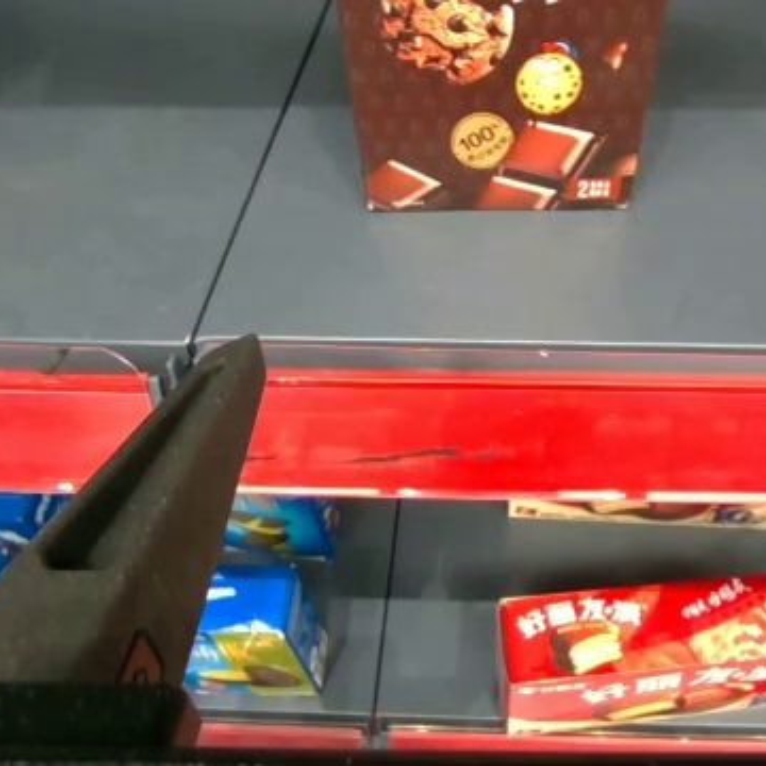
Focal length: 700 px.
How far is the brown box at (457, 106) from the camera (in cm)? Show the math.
Physical span ≈ 9.2 cm
Edges: (354, 106), (647, 106)
Span in the image = 647 − 354 = 293 px
Distance = focal length × physical span / span in the image = 700 × 9.2 / 293 = 22.0 cm
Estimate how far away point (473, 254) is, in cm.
23.1
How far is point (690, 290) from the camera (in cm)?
21.9
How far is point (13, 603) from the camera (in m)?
0.07
